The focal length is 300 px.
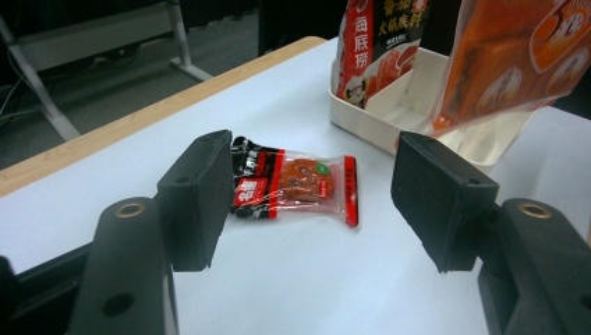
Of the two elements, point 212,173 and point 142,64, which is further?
point 142,64

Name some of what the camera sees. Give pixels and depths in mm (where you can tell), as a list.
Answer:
- white tray [389, 119]
- dark red bag [377, 45]: 378 mm

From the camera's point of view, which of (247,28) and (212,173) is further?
(247,28)

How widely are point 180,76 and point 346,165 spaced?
5.830 feet

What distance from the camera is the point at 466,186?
0.072 meters

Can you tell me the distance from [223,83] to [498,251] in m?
0.539

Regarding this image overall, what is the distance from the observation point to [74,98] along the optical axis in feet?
5.381

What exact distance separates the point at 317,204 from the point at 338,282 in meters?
0.082

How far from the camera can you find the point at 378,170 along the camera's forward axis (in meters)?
0.379

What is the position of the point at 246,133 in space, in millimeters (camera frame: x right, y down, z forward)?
(-67, -47, 423)

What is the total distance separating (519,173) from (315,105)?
29.3cm

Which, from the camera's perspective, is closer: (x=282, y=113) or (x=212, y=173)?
(x=212, y=173)

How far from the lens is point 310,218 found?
32.2 cm

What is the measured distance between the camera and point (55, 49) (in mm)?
1382

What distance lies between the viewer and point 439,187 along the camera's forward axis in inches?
3.17

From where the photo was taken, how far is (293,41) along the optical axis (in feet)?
4.987

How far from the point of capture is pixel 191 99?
0.504m

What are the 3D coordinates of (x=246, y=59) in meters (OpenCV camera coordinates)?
(-0.326, -0.729, 2.044)
